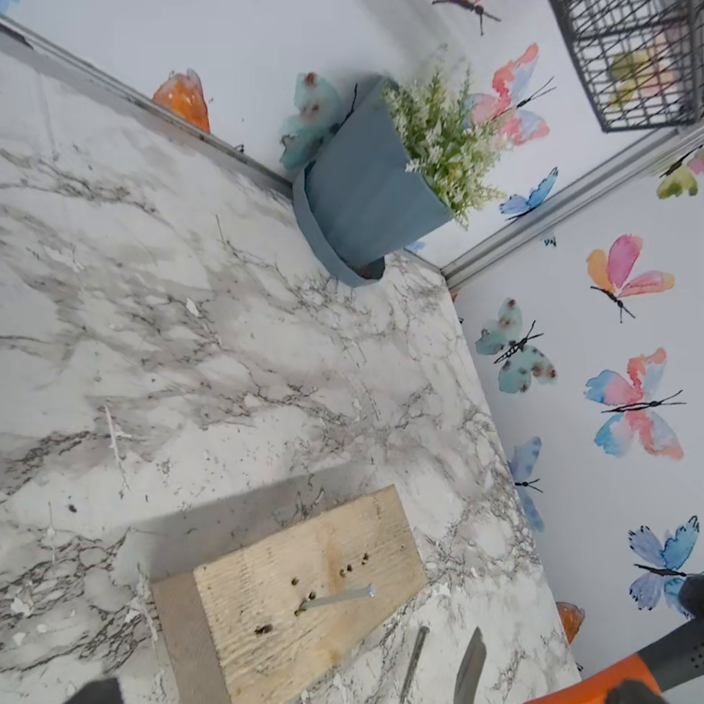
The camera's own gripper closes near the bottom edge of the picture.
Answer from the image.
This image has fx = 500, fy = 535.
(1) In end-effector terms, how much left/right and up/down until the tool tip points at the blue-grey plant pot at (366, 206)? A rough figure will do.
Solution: right 1 cm, up 5 cm
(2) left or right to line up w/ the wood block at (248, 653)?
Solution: left
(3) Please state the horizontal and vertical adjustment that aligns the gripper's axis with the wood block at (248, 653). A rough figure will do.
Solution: left 5 cm, down 12 cm
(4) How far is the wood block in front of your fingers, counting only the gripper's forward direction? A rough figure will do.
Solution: 11 cm
